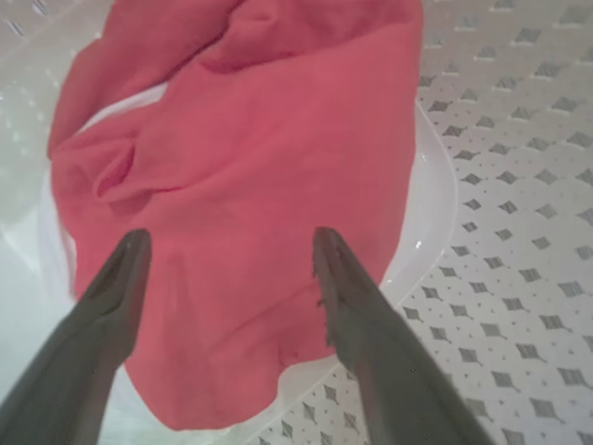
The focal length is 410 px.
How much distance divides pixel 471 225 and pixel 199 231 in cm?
10.8

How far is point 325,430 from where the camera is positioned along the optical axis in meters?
0.182

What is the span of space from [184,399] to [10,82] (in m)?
0.133

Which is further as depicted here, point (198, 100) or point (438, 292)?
point (438, 292)

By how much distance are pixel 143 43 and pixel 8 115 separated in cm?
6.1

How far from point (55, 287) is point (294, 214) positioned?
0.360 ft

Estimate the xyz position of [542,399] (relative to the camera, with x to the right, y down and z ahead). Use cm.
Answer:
(7.5, 5.4, 13.7)

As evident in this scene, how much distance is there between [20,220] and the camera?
160mm

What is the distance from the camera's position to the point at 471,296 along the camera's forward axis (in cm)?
17.0

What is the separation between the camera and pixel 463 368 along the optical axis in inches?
6.45

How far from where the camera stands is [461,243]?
0.585 ft

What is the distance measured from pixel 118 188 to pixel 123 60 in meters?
0.047

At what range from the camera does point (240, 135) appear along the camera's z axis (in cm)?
12.7

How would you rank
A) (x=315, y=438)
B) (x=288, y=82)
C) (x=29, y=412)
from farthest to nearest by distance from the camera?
1. (x=315, y=438)
2. (x=288, y=82)
3. (x=29, y=412)

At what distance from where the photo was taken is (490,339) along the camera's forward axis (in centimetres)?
15.9

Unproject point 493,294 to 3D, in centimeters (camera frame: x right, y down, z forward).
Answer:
(7.2, 2.6, 16.3)

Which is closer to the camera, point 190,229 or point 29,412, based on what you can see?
point 29,412

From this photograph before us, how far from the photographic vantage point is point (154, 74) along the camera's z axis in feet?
0.468

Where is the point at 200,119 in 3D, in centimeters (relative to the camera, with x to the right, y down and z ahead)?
(-3.1, -3.3, 12.7)

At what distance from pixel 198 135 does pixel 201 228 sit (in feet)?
0.099

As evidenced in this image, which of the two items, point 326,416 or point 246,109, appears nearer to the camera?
point 246,109

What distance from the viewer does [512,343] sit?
0.152m

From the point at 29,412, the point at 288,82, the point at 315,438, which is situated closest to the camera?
the point at 29,412
